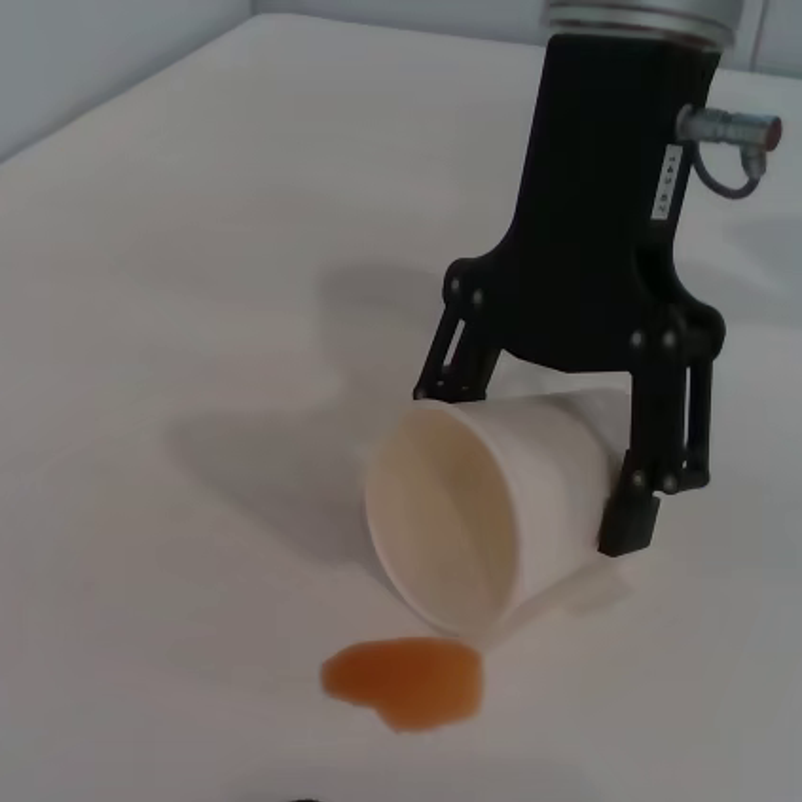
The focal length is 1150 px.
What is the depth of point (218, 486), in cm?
42.1
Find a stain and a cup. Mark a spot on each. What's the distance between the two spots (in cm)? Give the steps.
Stain: at (404, 677), depth ~ 34.8 cm
Cup: at (459, 524), depth ~ 35.9 cm
Gap in the image plane ~ 4.9 cm
Depth gap = 35.9 - 34.8 = 1.1 cm
Distance = sqrt(gap in the image plane**2 + depth gap**2) = sqrt(4.9**2 + 1.1**2) = 5.0 cm
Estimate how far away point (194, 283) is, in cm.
54.8
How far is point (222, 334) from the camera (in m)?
0.51
